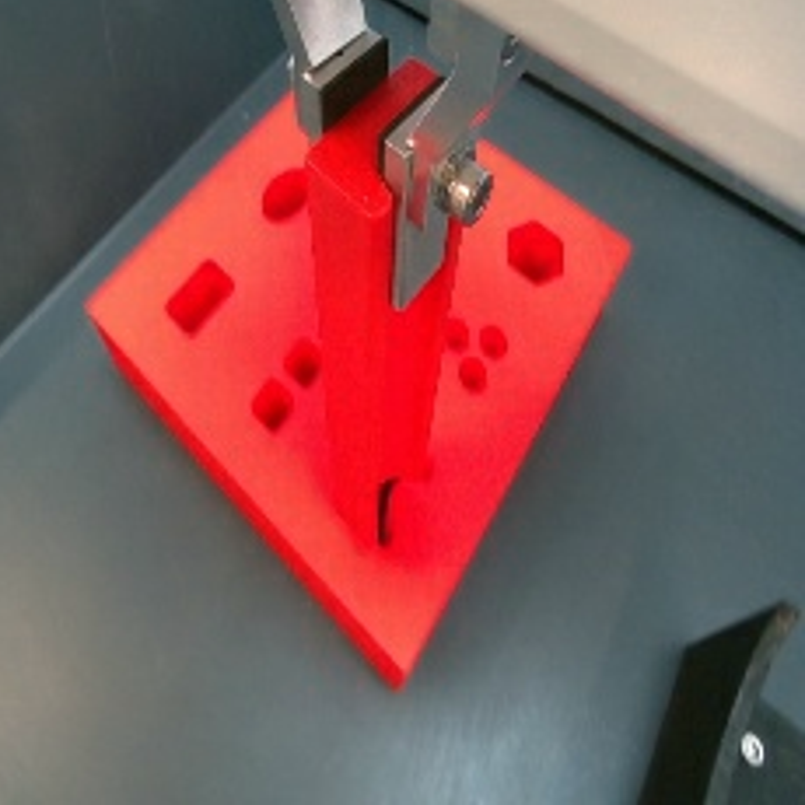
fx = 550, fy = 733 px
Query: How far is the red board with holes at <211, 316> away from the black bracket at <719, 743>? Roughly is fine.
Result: about 274 mm
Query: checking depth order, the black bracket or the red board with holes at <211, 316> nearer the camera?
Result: the black bracket
